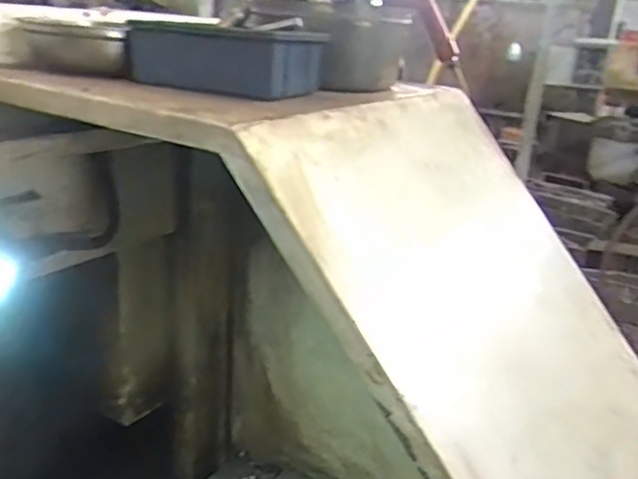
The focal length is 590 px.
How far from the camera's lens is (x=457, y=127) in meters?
0.60

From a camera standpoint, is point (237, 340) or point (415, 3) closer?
point (415, 3)

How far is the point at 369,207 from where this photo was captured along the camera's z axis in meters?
0.49

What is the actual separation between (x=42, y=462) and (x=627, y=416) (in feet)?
3.04

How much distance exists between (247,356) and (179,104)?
2.179 feet

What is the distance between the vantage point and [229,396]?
1.06m

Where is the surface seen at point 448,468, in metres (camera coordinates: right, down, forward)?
(0.075, 0.133, 0.341)

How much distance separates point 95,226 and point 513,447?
0.55 meters

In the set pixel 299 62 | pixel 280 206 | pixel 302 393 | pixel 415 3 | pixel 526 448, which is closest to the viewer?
pixel 280 206

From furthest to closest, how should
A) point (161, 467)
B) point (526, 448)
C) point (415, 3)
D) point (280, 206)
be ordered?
point (161, 467) > point (415, 3) > point (526, 448) > point (280, 206)

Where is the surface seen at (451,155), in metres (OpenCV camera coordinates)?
(0.124, -0.078, 0.552)

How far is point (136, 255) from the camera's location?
0.89m

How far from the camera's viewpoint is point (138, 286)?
906 millimetres

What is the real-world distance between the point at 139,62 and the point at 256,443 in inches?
29.74

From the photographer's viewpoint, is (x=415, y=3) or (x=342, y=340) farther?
(x=415, y=3)

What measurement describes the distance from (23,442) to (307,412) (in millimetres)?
495

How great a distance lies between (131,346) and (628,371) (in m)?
0.68

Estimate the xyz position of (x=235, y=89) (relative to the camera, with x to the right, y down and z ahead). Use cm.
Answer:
(-6.8, -12.3, 48.1)

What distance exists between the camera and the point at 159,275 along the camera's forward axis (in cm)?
93.0

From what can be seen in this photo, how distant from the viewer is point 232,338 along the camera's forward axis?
39.96 inches

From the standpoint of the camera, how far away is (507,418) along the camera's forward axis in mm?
431

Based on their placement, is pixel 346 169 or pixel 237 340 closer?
pixel 346 169

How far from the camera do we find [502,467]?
391mm
